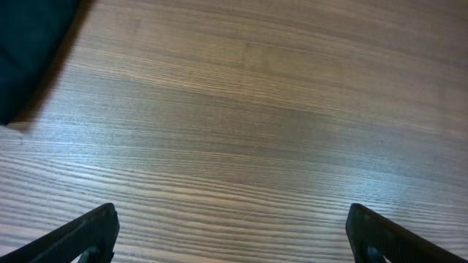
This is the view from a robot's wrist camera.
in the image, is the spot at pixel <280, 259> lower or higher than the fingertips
In the image, the spot at pixel <280, 259> appears lower than the fingertips.
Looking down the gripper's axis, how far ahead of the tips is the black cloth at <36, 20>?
9.6 inches more.
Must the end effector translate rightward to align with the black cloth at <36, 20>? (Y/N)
N
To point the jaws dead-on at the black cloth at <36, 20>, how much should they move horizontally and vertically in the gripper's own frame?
Move the gripper 9.5 inches to the left and 2.7 inches up.
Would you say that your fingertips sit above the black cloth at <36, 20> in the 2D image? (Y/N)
N.
